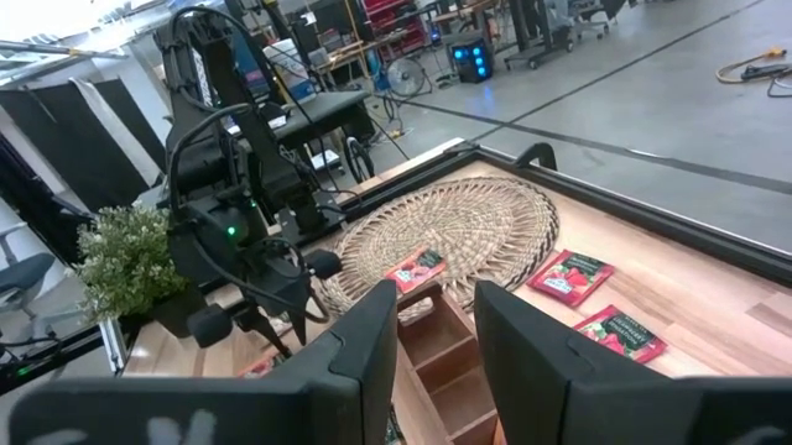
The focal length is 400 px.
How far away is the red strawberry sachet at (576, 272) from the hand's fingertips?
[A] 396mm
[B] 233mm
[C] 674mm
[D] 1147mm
[A] 396mm

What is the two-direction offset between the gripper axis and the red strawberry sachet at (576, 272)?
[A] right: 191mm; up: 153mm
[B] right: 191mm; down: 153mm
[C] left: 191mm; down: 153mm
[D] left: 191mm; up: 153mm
[B] right: 191mm; down: 153mm

